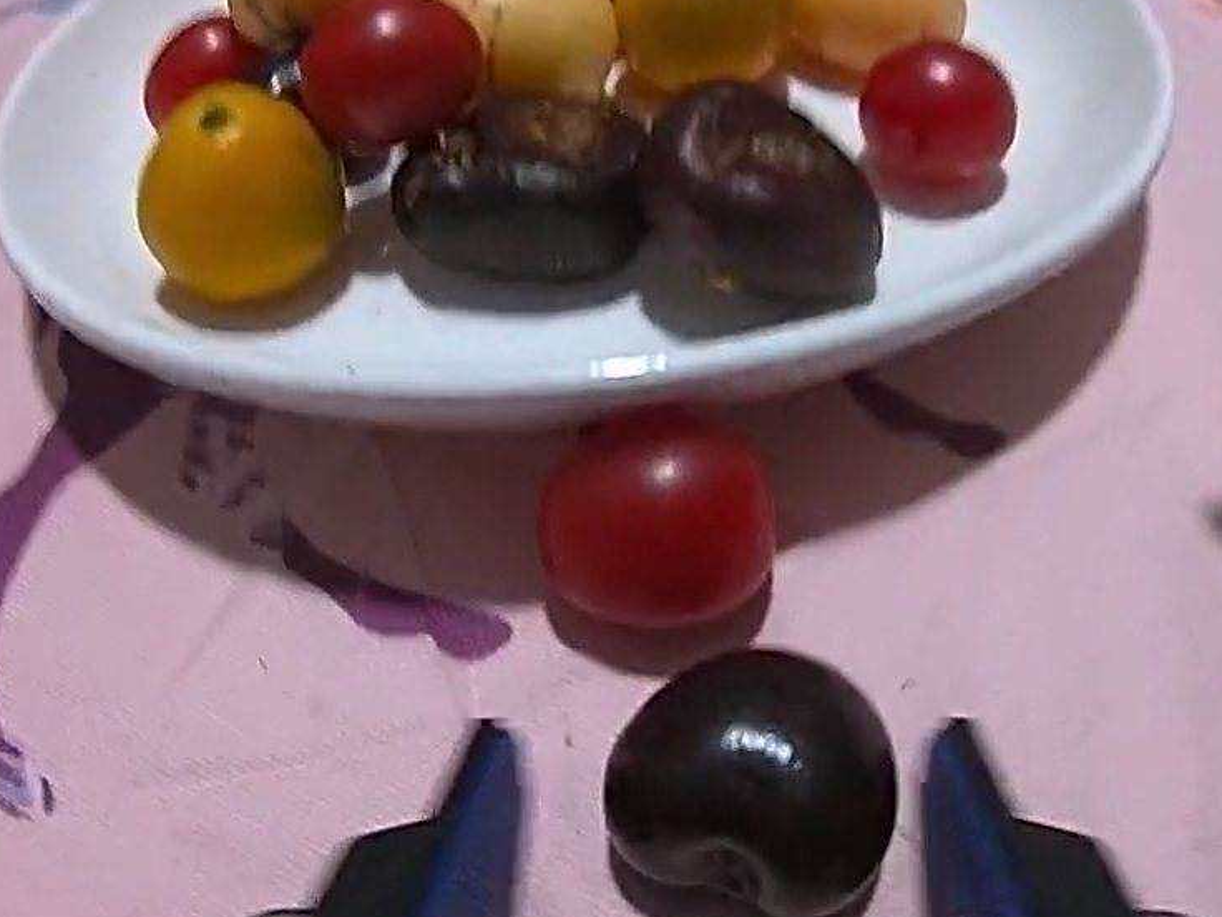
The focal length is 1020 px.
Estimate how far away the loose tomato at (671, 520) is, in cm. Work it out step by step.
Actual span ≈ 3.0 cm
Edges: (538, 520), (774, 520)
Span in the image = 774 - 538 = 236 px
Distance = focal length * actual span / span in the image = 1020 * 3.0 / 236 = 13.0 cm
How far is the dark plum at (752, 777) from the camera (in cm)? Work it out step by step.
Actual span ≈ 3.2 cm
Edges: (620, 735), (895, 823)
Span in the image = sqrt((895 - 620)^2 + (823 - 735)^2) = 289 px
Distance = focal length * actual span / span in the image = 1020 * 3.2 / 289 = 11.3 cm
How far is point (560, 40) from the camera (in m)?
0.180
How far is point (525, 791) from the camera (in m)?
0.124
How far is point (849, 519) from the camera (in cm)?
15.4
